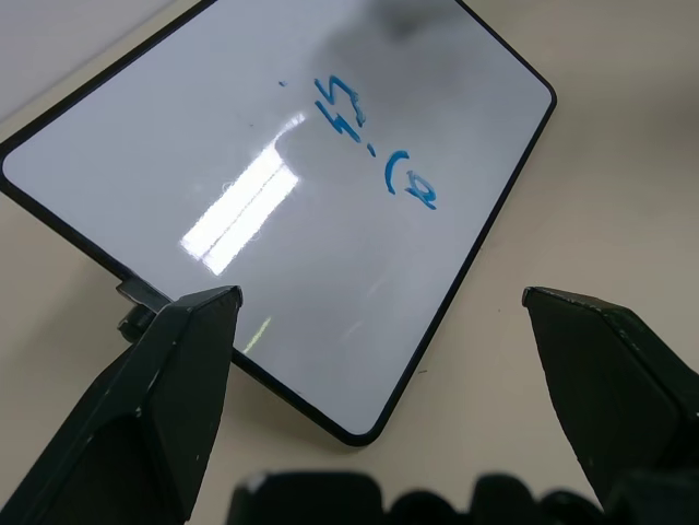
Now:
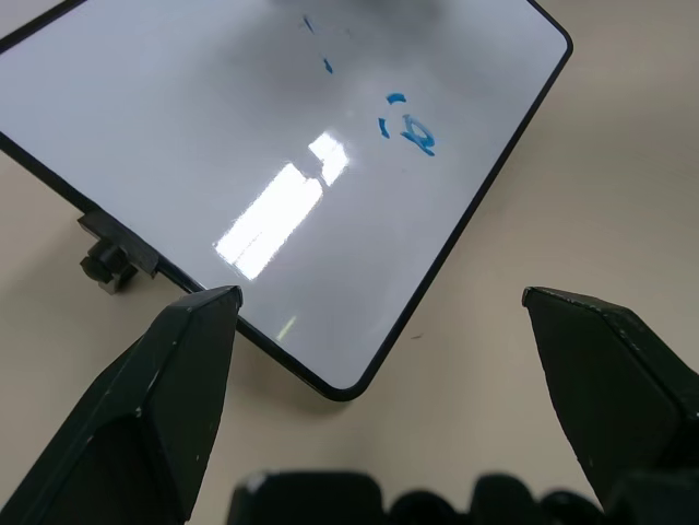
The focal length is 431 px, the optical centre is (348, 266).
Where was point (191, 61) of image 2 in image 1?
[213, 132]
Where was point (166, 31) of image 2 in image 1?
[190, 105]
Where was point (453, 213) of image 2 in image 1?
[456, 262]
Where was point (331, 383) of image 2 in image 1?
[348, 429]
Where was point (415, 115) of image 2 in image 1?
[418, 171]
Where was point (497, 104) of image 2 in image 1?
[492, 155]
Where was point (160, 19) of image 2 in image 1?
[184, 95]
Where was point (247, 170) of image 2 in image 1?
[266, 231]
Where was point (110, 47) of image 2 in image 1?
[140, 124]
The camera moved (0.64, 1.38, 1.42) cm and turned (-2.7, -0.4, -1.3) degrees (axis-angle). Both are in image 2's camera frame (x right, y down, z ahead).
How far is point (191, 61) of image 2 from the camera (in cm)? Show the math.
Same point in image 1: (213, 132)
Lens distortion: small
Corrected for the turn = (213, 132) rotated by (2.7, 0.4, 1.3) degrees = (217, 107)
Disparity in y = 107 - 61 = 46 px
Pixels from centre = 107 - 266 = -159 px
Depth = (focal length * move down - pixels from centre * move ahead) / disparity = (431 * 1.38 - (-159) * 1.42) / 46 = (594.78 - (-225.78)) / 46 = 820.56 / 46 = 17.8 cm
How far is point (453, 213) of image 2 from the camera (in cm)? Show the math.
Same point in image 1: (456, 262)
Lens distortion: small
Corrected for the turn = (456, 262) rotated by (2.7, 0.4, 1.3) degrees = (460, 244)
Disparity in y = 244 - 213 = 31 px
Pixels from centre = 244 - 266 = -22 px
Depth = (focal length * move down - pixels from centre * move ahead) / disparity = (431 * 1.38 - (-22) * 1.42) / 31 = (594.78 - (-31.24)) / 31 = 626.02 / 31 = 20.2 cm
